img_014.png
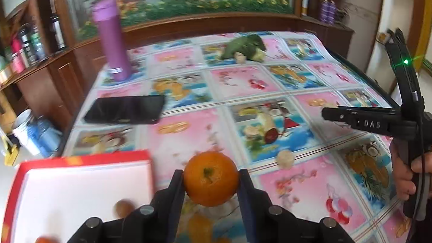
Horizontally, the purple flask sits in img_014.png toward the left.
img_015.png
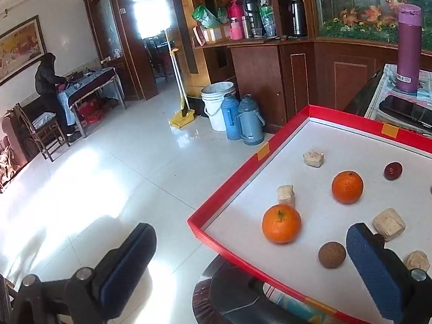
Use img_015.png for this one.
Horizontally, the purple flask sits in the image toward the right.
